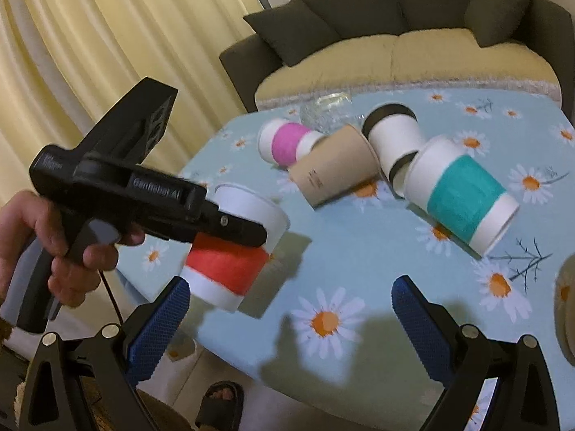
In terms of distance to the camera, between the brown cup at pixel <343, 161> and the teal-banded cup at pixel <447, 183> the larger belongs to the brown cup.
The longest measurement of the brown cup at pixel <343, 161> is around 0.087 metres.
To fit around the brown cup at pixel <343, 161>, the fingers should spread 0.058 metres.
